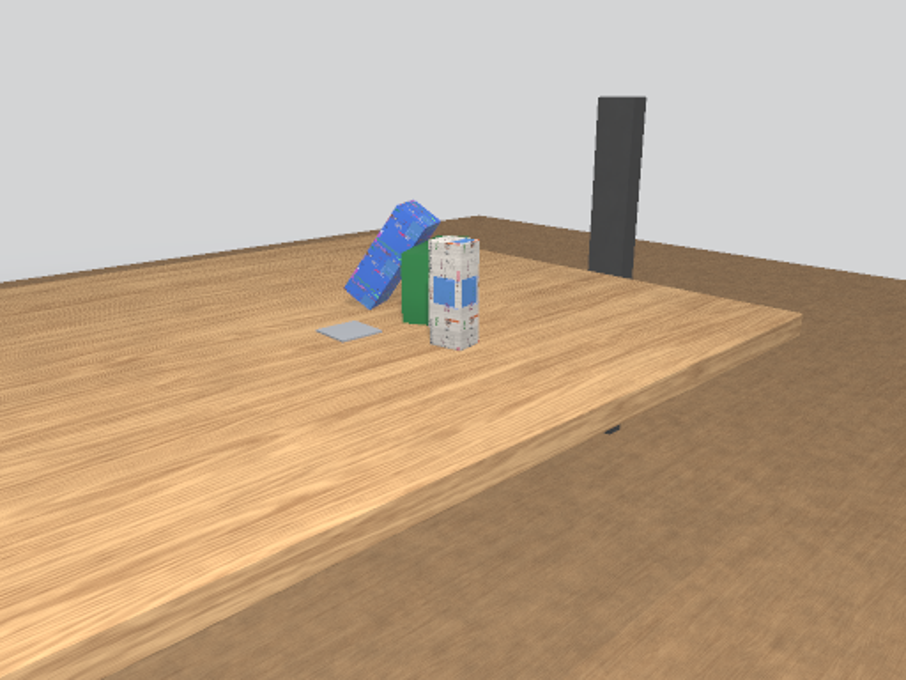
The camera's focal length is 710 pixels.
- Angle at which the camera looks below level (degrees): 18
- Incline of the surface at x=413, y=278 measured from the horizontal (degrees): 90
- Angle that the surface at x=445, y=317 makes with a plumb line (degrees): 0
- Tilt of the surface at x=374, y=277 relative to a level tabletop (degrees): 90
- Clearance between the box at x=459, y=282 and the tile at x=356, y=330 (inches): 3
